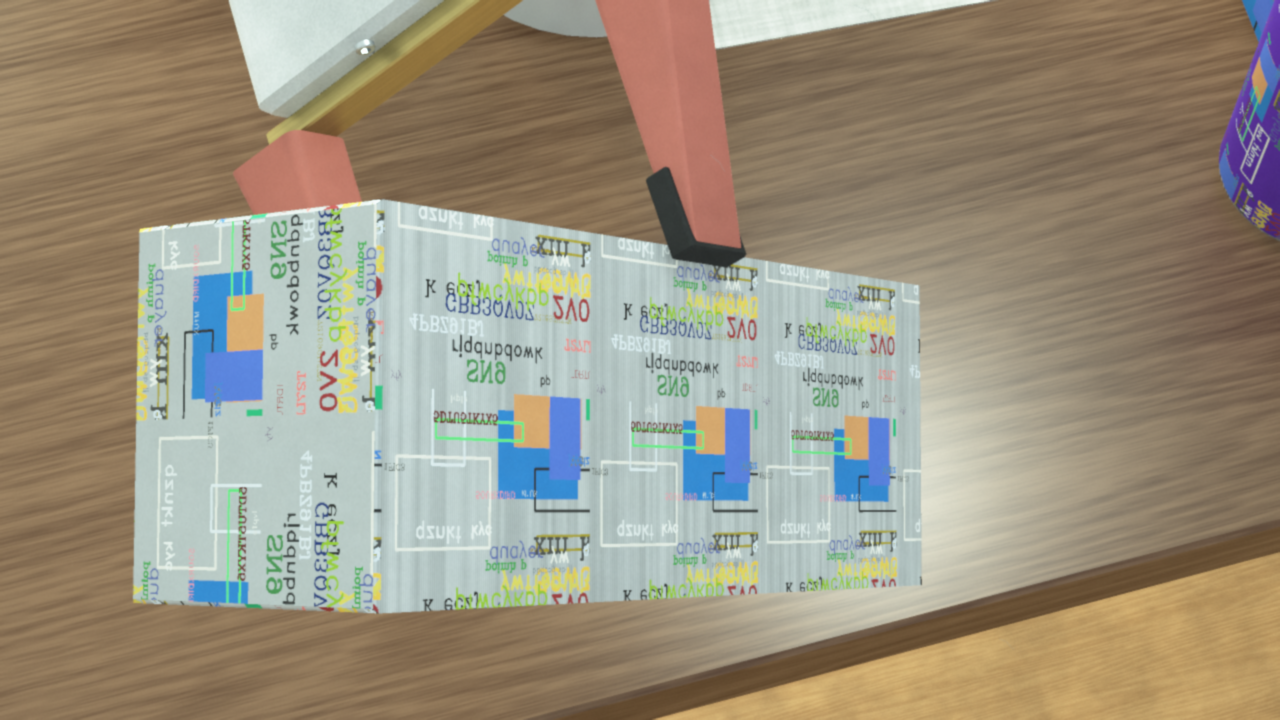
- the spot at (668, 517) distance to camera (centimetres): 45.9
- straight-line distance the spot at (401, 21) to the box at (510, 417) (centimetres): 13.7
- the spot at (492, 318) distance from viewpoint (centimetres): 41.8
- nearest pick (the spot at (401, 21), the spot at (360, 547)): spot at (360, 547)
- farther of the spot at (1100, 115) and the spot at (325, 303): spot at (1100, 115)
